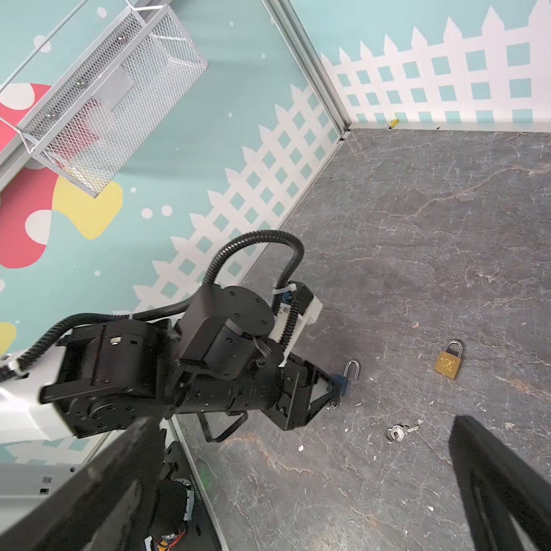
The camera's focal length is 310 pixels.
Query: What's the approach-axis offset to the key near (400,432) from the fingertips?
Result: 18.0 centimetres
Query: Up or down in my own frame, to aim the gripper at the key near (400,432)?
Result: Down
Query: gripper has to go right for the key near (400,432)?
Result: Yes
